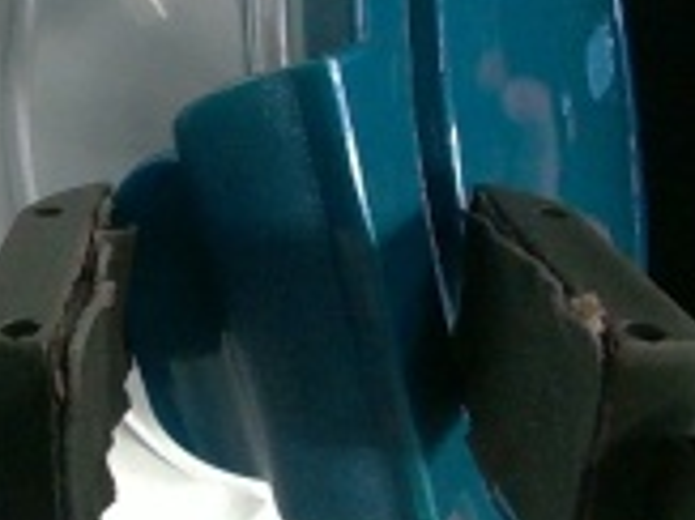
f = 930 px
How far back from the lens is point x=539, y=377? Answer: 8.2 centimeters
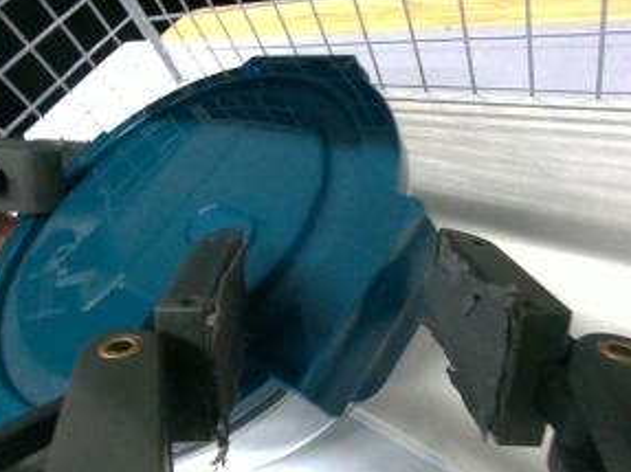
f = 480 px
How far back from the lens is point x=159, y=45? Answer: 35.6 centimeters
